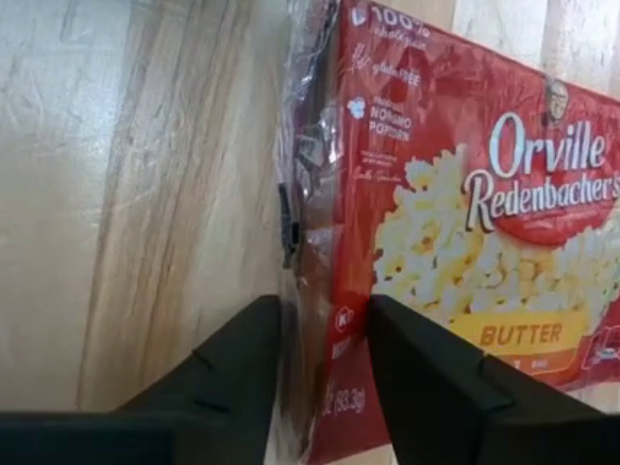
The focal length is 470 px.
1. From the camera, how far is the popcorn bag at x=472, y=226? [cm] Reply in plain English.
Approximately 11.3 cm.
2. What is the Euclidean distance between point x=171, y=68 and the popcorn bag at x=472, y=226? [cm] Reply in plain English.
My estimate is 7.6 cm.
3. i need the depth for point x=523, y=359
[cm] Reply in plain English.
Estimated at 12.9 cm.
4. Camera distance of point x=0, y=213? [cm] Reply in plain English.
The camera is 7.3 cm from point x=0, y=213.
5. How far is point x=231, y=65 from where the picture was taken? [cm] Reply in plain English.
It's about 9.4 cm away.
6. point x=144, y=55 further than 20 cm from cam
nope
